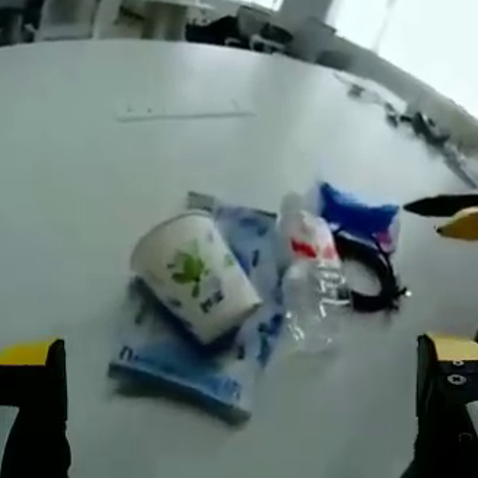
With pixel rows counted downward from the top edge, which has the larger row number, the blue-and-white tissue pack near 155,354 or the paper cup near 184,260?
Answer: The blue-and-white tissue pack.
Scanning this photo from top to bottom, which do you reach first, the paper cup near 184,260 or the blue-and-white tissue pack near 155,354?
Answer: The paper cup.
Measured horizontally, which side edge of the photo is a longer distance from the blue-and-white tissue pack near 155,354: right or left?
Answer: Right.
